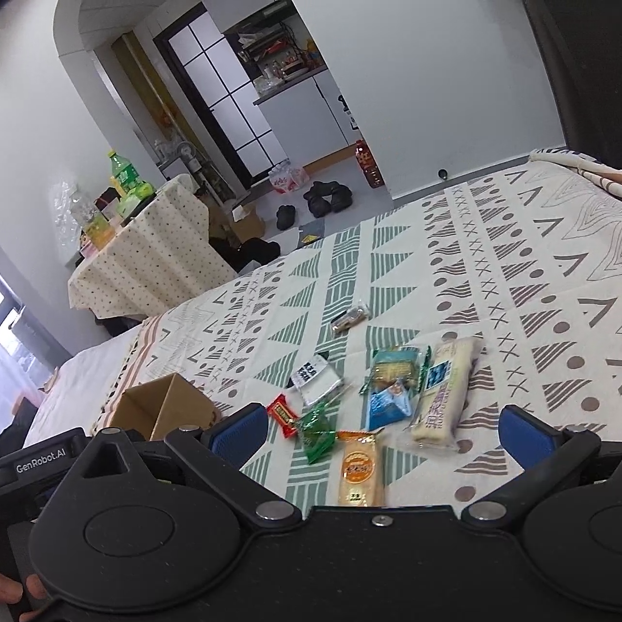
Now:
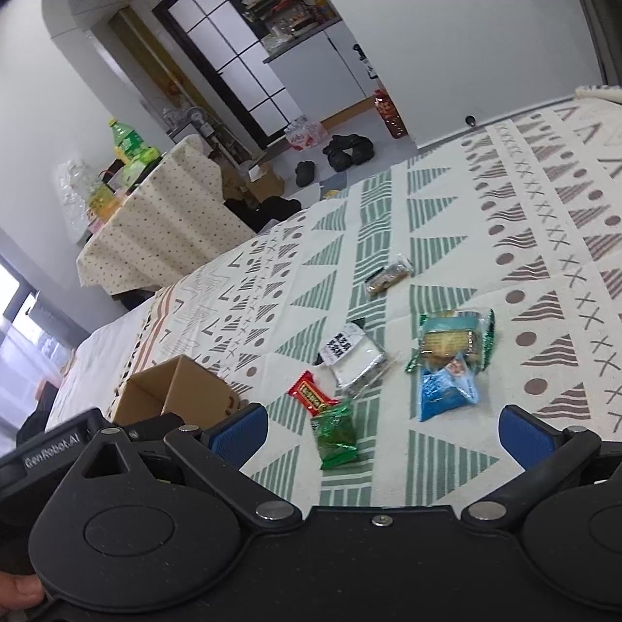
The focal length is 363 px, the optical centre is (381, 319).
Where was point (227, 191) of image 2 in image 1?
[212, 230]
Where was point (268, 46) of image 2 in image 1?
[259, 87]
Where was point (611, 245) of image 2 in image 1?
[532, 294]
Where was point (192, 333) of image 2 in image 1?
[178, 359]
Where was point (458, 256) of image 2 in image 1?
[407, 303]
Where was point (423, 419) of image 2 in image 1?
[370, 430]
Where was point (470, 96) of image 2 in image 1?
[444, 150]
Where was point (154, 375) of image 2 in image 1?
[147, 390]
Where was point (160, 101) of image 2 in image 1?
[153, 131]
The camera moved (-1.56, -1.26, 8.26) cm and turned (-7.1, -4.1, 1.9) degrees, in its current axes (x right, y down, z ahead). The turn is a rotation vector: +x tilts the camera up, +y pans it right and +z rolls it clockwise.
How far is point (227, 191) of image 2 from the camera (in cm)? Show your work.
Same point in image 1: (212, 230)
Lens distortion: too large to triangulate
Depth ≈ 184.7 cm
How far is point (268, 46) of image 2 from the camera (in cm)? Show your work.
Same point in image 1: (259, 87)
Lens distortion: too large to triangulate
Depth ≈ 201.6 cm
